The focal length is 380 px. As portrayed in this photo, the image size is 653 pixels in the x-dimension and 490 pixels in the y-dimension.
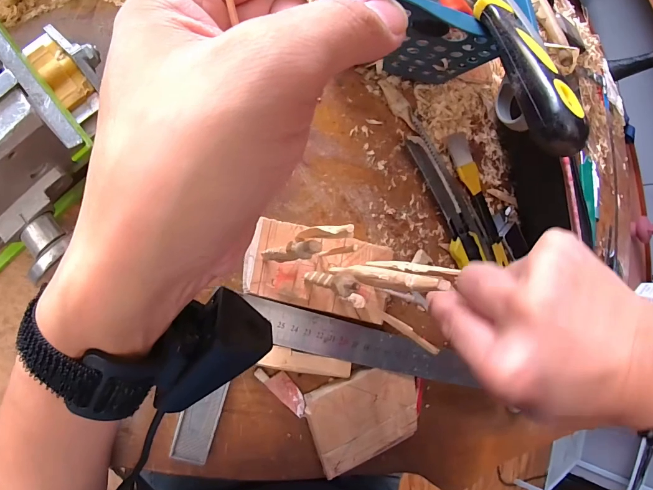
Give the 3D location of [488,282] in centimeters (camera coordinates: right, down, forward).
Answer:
(7.4, 1.5, 16.1)

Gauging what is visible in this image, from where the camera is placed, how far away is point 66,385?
0.321ft

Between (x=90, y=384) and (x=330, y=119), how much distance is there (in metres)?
0.251

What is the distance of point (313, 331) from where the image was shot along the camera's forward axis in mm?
264

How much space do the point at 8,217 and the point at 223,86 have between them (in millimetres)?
141

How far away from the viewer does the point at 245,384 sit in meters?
0.251

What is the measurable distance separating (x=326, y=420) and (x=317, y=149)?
202 millimetres

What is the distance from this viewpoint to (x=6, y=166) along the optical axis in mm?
132

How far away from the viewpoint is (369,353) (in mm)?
283

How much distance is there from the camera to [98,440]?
6.17 inches

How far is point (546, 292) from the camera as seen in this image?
131mm

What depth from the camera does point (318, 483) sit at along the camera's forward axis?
0.397 meters

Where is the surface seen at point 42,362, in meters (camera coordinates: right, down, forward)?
(-0.091, 0.038, 0.095)

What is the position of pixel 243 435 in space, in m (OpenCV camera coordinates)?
(-0.055, 0.138, 0.246)

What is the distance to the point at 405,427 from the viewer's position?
297 millimetres

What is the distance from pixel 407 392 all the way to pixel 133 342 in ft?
0.806
